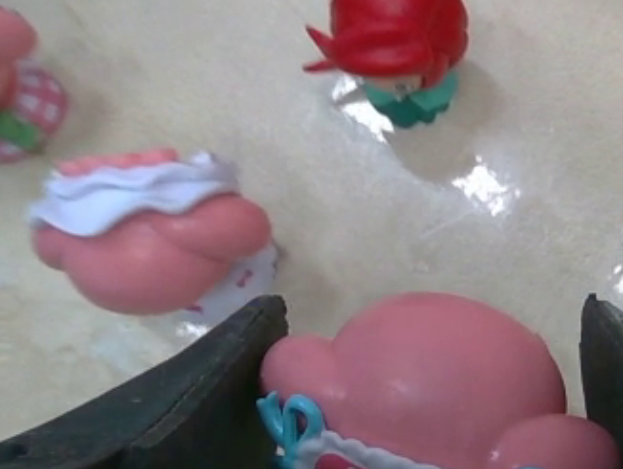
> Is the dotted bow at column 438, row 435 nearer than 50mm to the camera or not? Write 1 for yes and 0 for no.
0
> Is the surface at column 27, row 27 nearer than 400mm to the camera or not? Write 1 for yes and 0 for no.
1
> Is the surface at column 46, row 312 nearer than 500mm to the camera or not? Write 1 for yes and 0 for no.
1
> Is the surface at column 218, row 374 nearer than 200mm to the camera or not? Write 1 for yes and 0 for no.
1
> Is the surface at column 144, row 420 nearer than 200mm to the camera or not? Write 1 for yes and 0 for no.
1
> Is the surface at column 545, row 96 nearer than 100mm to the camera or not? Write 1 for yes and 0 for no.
0
